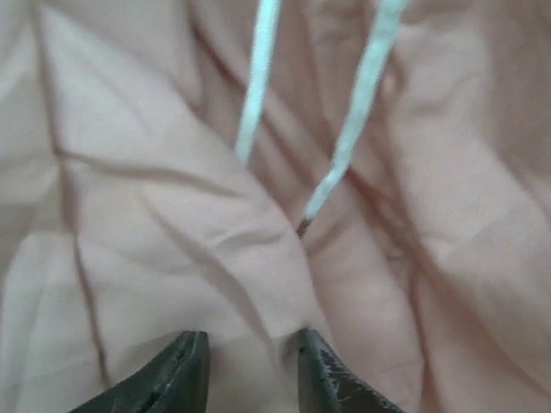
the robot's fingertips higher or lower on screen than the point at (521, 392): Higher.
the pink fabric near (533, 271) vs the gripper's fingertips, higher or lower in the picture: Higher.
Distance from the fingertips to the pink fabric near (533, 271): 8 cm.
